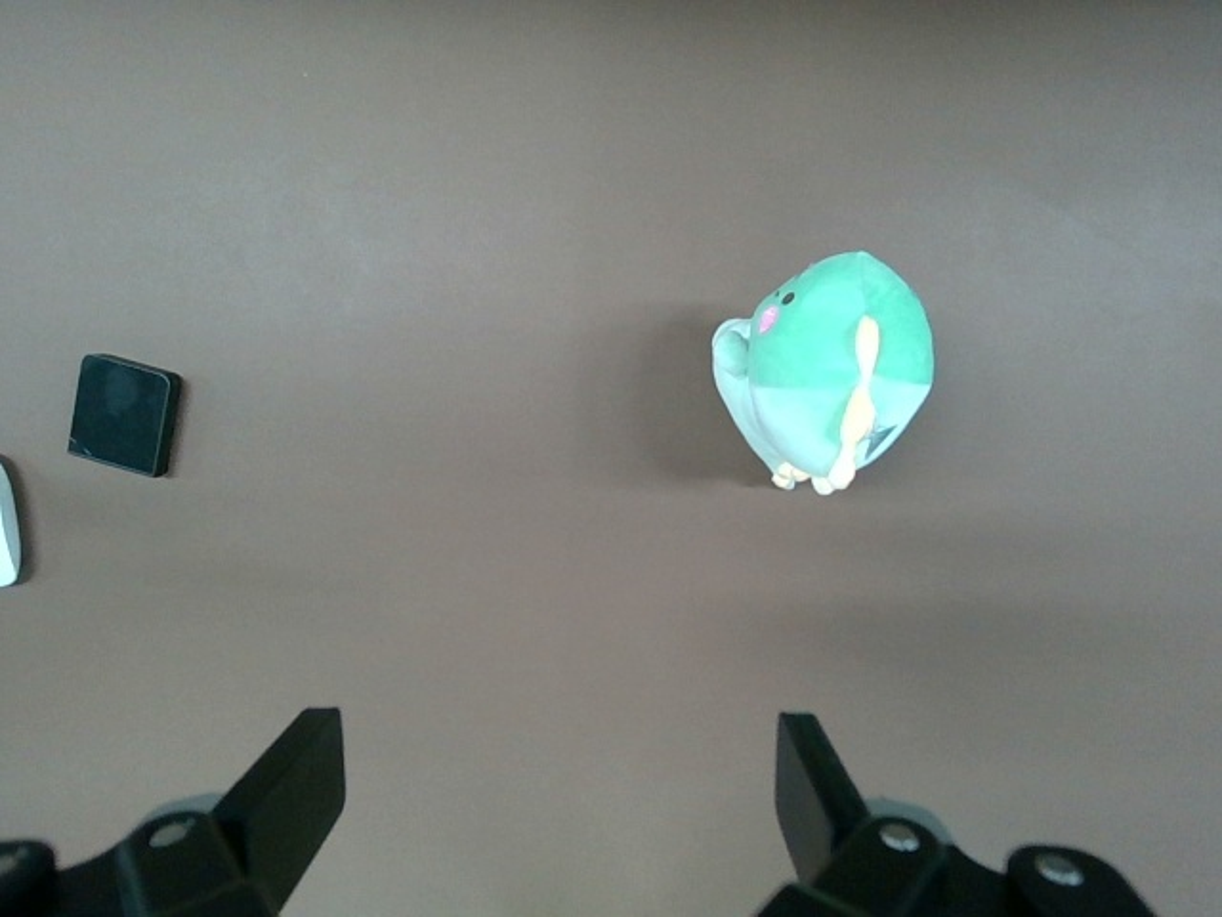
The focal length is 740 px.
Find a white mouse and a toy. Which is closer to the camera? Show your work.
White mouse: at (10, 539), depth ≈ 59.5 cm
Toy: at (821, 377), depth ≈ 39.8 cm
Depths: 39.8 < 59.5
Closer to the camera: toy
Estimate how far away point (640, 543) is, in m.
0.591
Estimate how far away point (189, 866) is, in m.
0.100
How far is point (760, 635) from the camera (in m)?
0.598
